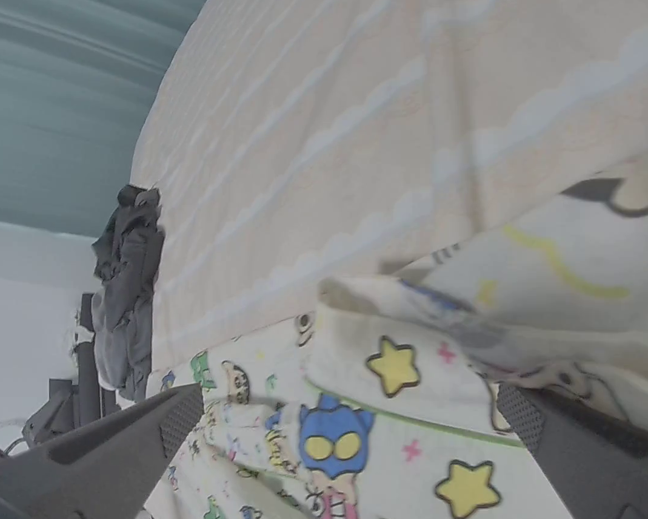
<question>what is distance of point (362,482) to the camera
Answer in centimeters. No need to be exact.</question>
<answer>By my estimate, point (362,482) is 12cm from the camera.</answer>
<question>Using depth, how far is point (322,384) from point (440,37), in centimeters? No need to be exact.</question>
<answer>The estimated distance from point (440,37) to point (322,384) is 18cm.</answer>
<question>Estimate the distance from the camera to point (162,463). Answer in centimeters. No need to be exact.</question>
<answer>The estimated depth of point (162,463) from the camera is 7cm.</answer>
